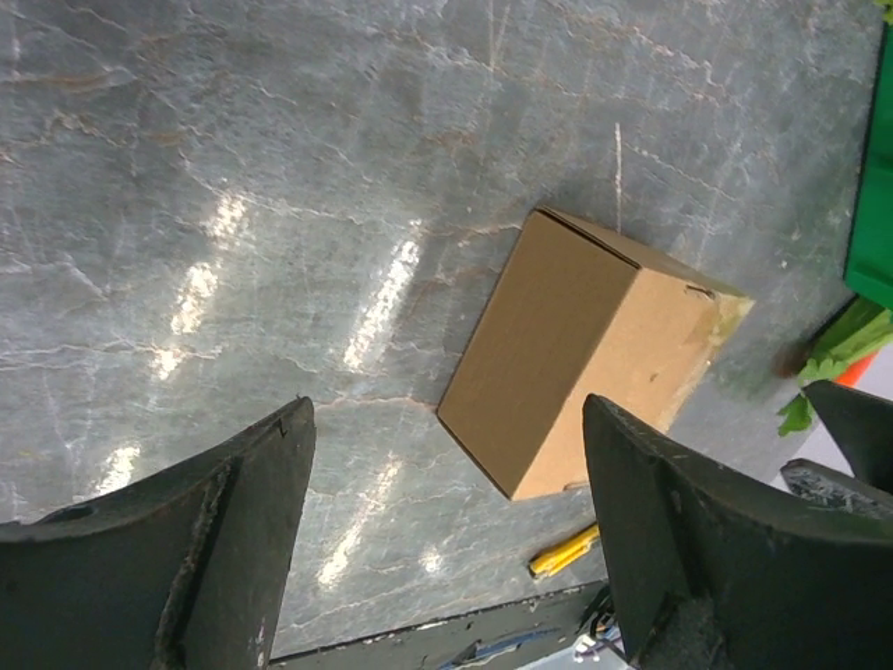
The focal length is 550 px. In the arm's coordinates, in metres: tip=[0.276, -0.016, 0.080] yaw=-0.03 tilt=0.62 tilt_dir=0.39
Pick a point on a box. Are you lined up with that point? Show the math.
Box: at (593, 313)
Where the gripper would land if it went straight down: (335, 290)
Offset right in the image: about 0.079 m
Offset up in the image: about -0.011 m
Image right, in the arm's axes = (cos(yaw), sin(yaw)) = (cos(-0.03), sin(-0.03)) = (1.000, -0.030)
Image up, in the arm's axes = (-sin(yaw), cos(yaw)) = (0.030, 1.000)
Move = offset right * image right + offset up * image up = 0.079 * (1.000, -0.030) + (-0.011) * (0.030, 1.000) = (0.079, -0.013) m
New position = tip + move = (0.276, -0.016) + (0.079, -0.013) = (0.355, -0.029) m
Length of the move = sqrt(0.079^2 + (-0.013)^2) = 0.080 m
Lined up (within 0.02 m)? 0.080 >= 0.02, so no
